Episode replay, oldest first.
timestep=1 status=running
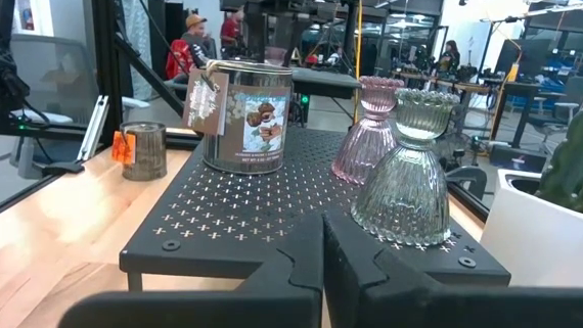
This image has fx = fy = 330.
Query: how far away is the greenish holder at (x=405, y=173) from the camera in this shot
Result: About 0.21 m.
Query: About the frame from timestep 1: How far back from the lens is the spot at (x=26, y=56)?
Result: About 1.68 m.
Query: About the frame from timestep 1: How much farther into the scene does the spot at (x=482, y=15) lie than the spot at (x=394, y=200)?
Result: About 4.12 m.
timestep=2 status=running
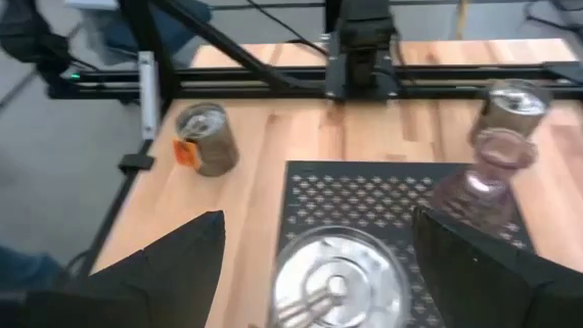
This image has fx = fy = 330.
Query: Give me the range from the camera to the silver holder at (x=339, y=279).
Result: About 0.19 m.
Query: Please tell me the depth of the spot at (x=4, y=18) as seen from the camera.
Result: About 0.58 m.
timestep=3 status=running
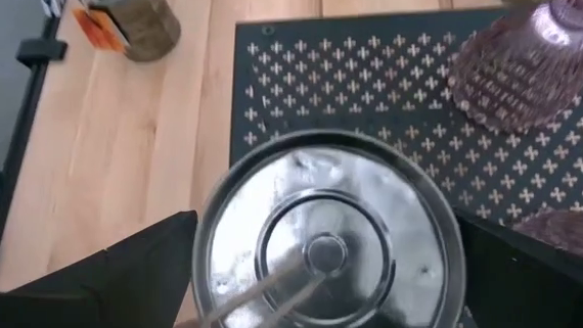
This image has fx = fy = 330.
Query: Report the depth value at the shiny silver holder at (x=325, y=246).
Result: About 0.10 m.
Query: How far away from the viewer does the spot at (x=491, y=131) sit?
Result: About 0.19 m.
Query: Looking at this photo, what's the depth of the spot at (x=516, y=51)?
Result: About 0.17 m.
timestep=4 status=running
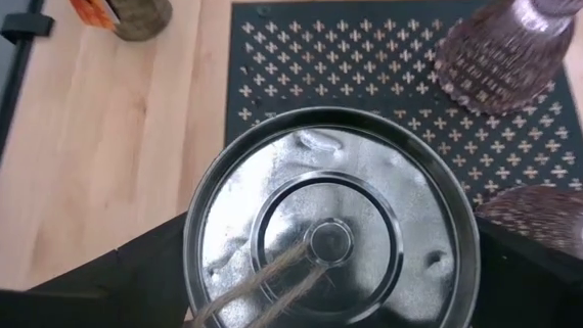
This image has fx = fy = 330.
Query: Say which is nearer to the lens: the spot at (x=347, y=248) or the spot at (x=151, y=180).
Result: The spot at (x=347, y=248).
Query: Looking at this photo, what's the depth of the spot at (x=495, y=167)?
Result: About 0.20 m.
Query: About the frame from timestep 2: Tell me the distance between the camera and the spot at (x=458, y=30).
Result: About 1.12 m.
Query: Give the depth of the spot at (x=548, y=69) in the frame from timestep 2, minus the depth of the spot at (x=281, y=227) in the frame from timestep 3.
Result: 0.48 m.
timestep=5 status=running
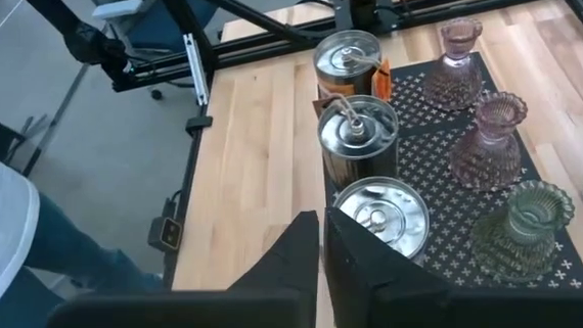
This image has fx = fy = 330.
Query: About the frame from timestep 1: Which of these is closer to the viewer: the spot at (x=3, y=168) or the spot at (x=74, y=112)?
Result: The spot at (x=74, y=112).
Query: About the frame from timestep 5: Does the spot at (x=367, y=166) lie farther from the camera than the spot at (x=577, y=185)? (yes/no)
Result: No.
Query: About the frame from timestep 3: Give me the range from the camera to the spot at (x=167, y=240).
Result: About 0.08 m.
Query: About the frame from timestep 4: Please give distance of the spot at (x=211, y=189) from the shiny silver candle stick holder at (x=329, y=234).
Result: About 0.04 m.
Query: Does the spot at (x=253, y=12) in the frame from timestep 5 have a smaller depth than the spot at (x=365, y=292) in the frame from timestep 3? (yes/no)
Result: No.
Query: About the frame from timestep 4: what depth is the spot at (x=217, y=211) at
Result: About 0.09 m.
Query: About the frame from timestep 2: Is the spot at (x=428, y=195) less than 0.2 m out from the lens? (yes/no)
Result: No.
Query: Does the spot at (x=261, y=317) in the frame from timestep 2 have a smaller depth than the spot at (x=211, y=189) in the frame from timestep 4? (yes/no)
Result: No.
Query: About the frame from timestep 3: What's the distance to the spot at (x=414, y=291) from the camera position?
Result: About 0.09 m.
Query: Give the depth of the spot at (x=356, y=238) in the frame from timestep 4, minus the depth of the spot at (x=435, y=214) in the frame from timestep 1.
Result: -0.12 m.
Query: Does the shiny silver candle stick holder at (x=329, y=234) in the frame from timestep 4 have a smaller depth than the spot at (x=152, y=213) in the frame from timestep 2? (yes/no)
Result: Yes.
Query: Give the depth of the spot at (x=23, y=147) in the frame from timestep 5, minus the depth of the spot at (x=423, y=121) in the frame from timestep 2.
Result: 1.81 m.
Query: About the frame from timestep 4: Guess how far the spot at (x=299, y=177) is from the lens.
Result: About 0.09 m.
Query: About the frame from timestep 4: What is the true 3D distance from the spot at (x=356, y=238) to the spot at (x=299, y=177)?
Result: About 0.02 m.
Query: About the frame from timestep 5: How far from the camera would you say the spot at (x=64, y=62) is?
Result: About 2.91 m.
